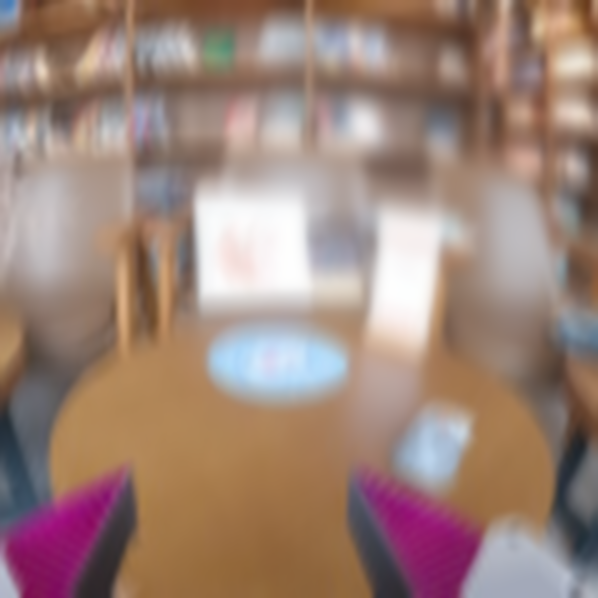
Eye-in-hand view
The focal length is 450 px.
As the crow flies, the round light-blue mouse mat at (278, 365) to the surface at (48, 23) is 2.22 meters.
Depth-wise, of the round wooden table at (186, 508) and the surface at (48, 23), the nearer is the round wooden table at (186, 508).
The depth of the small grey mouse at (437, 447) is 0.42 meters.
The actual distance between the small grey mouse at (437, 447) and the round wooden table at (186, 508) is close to 0.25 meters.
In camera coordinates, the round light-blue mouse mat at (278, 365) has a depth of 0.62 meters.
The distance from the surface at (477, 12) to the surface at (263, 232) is 1.76 meters.
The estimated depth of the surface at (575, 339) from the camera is 0.72 meters.
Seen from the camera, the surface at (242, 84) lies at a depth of 2.19 meters.
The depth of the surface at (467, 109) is 2.16 meters.
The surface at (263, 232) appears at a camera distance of 1.15 meters.
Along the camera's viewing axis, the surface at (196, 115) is 2.23 meters out.
